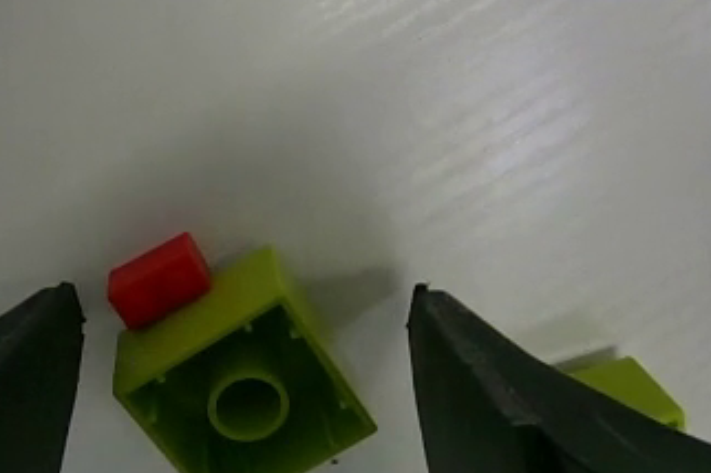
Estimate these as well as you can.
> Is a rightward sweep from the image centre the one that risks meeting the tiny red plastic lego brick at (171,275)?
No.
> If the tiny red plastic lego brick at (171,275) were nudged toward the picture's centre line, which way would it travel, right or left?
Right.
